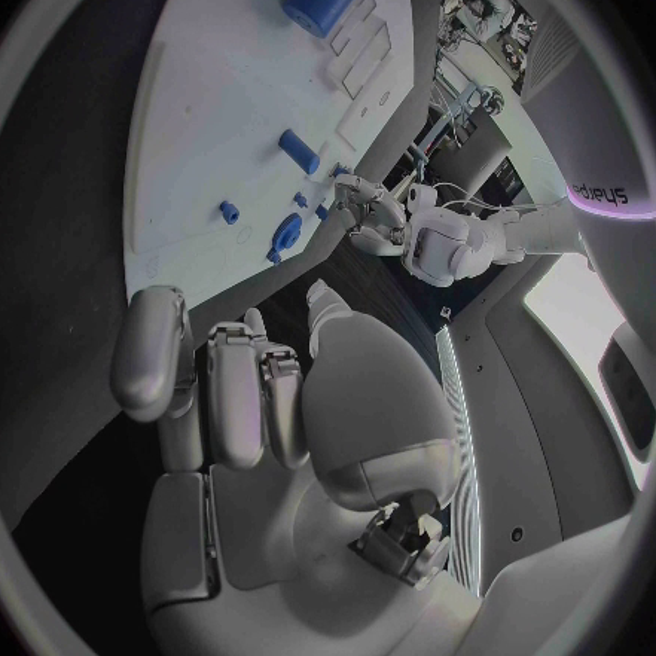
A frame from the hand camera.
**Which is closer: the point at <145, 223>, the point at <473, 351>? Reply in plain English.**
Out of the point at <145, 223> and the point at <473, 351>, closest to the camera is the point at <145, 223>.

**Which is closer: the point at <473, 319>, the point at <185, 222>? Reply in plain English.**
Out of the point at <473, 319> and the point at <185, 222>, closest to the camera is the point at <185, 222>.

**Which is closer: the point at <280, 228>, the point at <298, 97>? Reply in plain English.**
Out of the point at <280, 228> and the point at <298, 97>, closest to the camera is the point at <298, 97>.

